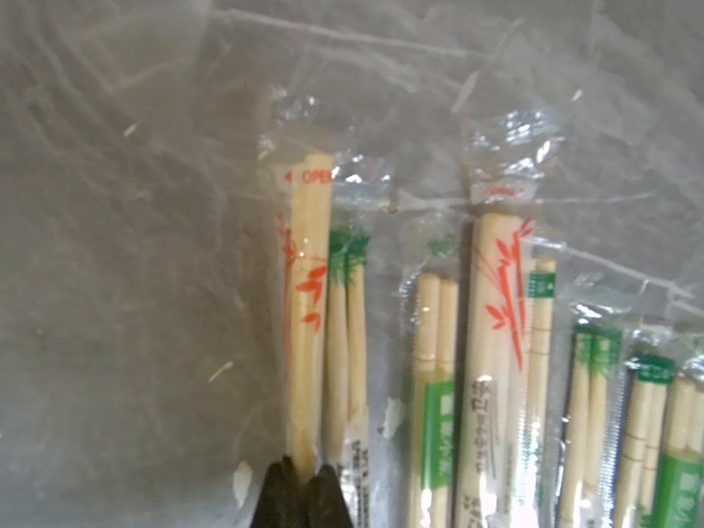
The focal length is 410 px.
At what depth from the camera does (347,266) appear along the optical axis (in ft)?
0.33

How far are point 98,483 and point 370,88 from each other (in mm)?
111

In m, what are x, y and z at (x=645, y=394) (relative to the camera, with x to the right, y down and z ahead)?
(0.084, 0.035, 0.134)

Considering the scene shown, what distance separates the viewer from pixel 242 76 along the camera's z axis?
9.2cm

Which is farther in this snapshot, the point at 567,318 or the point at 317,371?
the point at 567,318

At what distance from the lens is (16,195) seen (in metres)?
0.08

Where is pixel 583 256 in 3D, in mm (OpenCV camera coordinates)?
(64, -2, 126)

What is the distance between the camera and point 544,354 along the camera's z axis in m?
0.12

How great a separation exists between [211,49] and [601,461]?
5.92 inches

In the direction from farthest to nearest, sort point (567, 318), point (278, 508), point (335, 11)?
1. point (567, 318)
2. point (335, 11)
3. point (278, 508)

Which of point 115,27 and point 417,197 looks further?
point 417,197

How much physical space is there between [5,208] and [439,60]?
0.11m

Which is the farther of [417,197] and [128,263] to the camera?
[417,197]

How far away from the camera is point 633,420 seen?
13.5 centimetres

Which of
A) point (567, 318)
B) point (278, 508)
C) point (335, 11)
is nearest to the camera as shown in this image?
point (278, 508)

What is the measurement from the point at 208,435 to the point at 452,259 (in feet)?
0.25

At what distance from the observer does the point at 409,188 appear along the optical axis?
108 millimetres

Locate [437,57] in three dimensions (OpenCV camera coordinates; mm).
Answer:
(21, -49, 106)

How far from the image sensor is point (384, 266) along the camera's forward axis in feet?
0.35

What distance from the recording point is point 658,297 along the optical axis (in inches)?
5.35

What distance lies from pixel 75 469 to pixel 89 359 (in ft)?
0.08

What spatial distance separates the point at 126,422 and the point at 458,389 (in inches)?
3.35

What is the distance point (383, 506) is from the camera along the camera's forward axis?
0.11 metres
